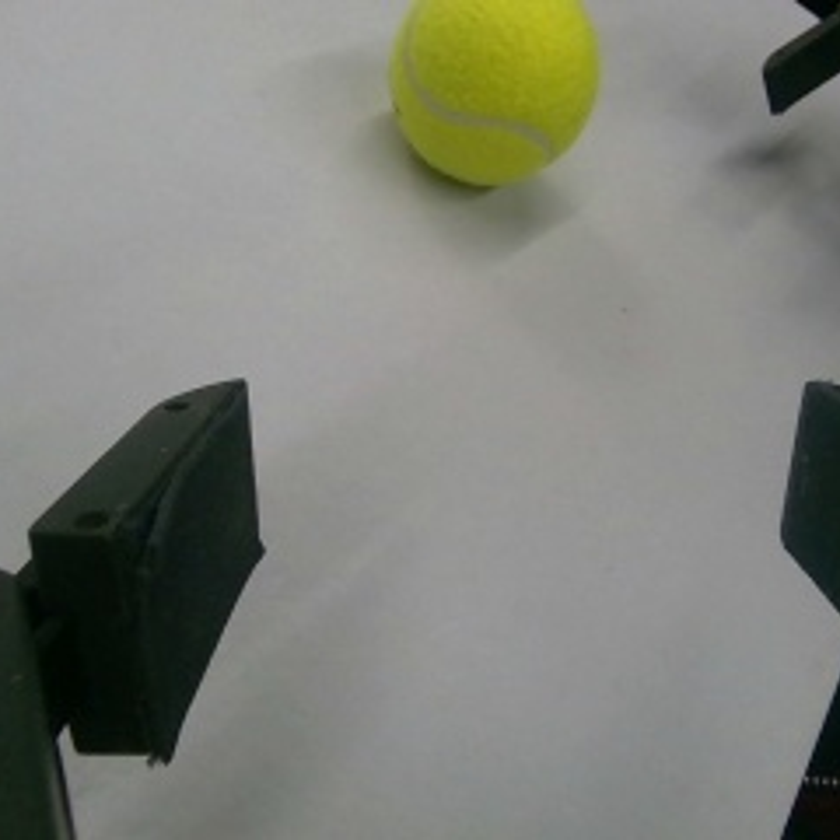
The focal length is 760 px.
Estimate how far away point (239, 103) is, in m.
0.243
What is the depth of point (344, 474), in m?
0.186
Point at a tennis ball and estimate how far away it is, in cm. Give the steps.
Location: (491, 75)
Edges: (393, 92), (593, 92)
Apparent span = 593 - 393 = 200 px
Physical span ≈ 6.0 cm
Depth = focal length * physical span / apparent span = 760 * 6.0 / 200 = 22.8 cm
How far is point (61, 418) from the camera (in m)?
0.168
